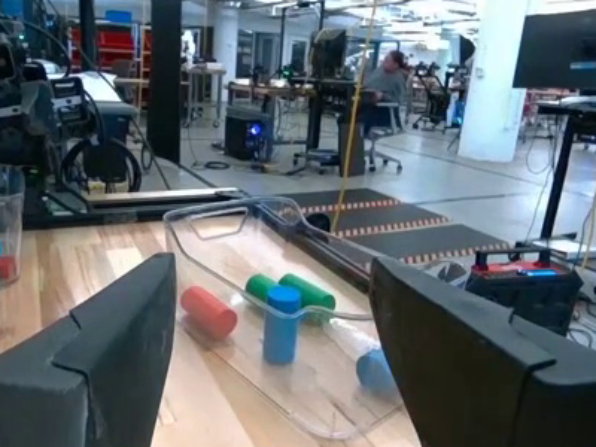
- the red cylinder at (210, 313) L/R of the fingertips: left
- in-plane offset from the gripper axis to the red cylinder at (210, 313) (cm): left: 3.5 and down: 21.8
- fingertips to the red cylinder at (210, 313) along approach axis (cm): 29.7
